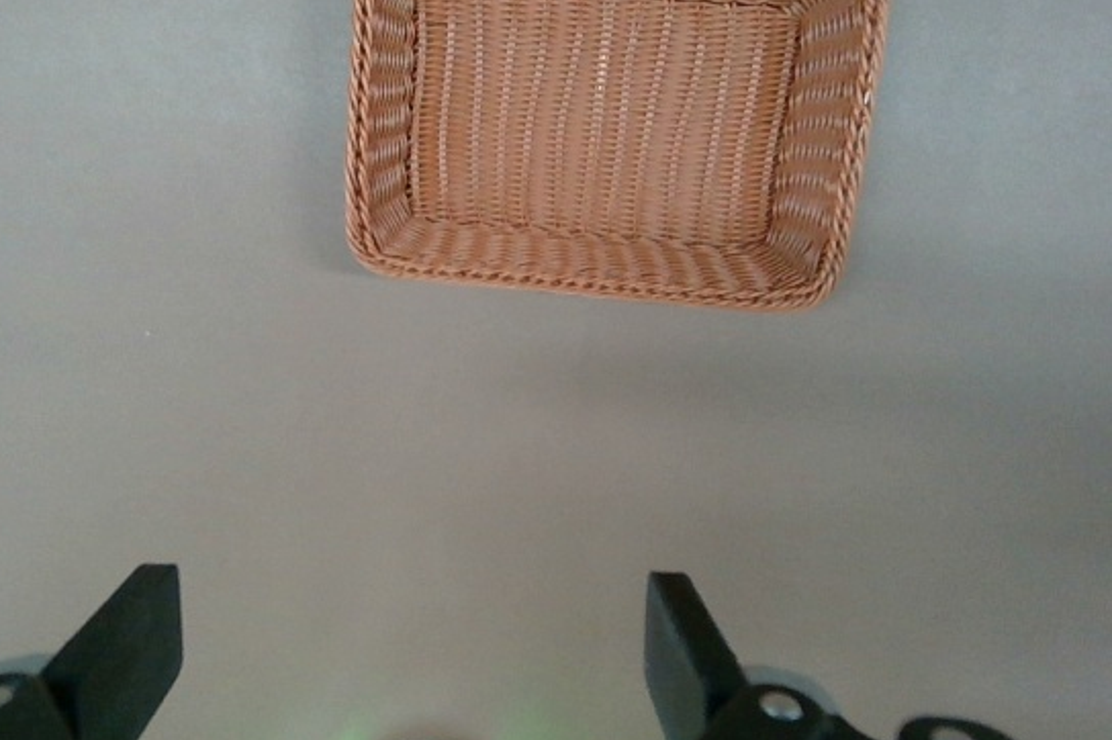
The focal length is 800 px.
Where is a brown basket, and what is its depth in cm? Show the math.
Pixel: (606, 103)
Endpoints: (353, 81), (868, 128)
Apparent span = sqrt((868 - 353)^2 + (128 - 81)^2) = 517 px
True span: about 34.2 cm
Depth = focal length * true span / apparent span = 800 * 34.2 / 517 = 52.9 cm
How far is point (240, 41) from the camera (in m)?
0.583
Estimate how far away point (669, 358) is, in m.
0.628
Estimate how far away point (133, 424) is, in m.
0.653
